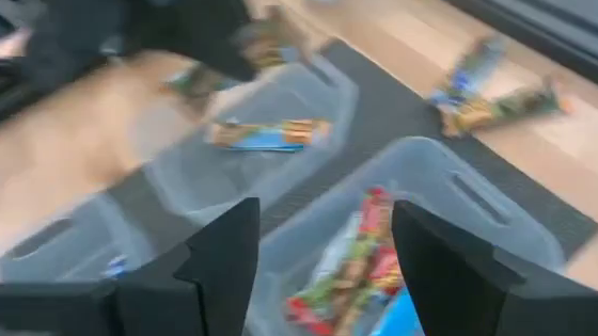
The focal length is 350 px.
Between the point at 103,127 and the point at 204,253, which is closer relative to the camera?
the point at 204,253

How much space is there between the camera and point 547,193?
33.5 cm

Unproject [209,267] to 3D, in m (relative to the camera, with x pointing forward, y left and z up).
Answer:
(0.066, 0.017, -0.019)

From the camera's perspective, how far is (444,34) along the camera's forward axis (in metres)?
0.457

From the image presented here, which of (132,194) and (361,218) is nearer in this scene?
(361,218)

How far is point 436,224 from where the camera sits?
0.286 ft

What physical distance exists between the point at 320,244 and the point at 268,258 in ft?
0.207

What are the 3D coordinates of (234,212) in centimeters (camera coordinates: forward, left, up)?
(9.4, 1.7, -1.2)

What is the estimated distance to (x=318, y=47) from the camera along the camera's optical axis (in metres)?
0.475

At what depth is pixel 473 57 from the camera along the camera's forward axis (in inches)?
15.80

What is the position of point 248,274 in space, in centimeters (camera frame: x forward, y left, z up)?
(9.2, 1.3, -2.8)

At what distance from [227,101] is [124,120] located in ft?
0.464

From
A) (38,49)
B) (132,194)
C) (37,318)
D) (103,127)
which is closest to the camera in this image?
(37,318)

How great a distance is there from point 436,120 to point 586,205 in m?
0.160

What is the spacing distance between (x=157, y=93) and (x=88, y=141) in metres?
0.108

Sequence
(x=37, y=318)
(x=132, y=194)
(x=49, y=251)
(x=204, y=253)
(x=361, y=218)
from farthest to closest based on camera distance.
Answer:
1. (x=132, y=194)
2. (x=49, y=251)
3. (x=361, y=218)
4. (x=204, y=253)
5. (x=37, y=318)

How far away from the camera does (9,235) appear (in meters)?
0.388

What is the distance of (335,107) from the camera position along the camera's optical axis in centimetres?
40.6

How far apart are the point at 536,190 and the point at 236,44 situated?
1.024 feet

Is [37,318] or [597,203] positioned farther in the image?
[597,203]

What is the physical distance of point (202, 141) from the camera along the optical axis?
1.372 ft

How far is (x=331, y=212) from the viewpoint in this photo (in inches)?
12.32

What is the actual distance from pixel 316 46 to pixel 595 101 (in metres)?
0.329
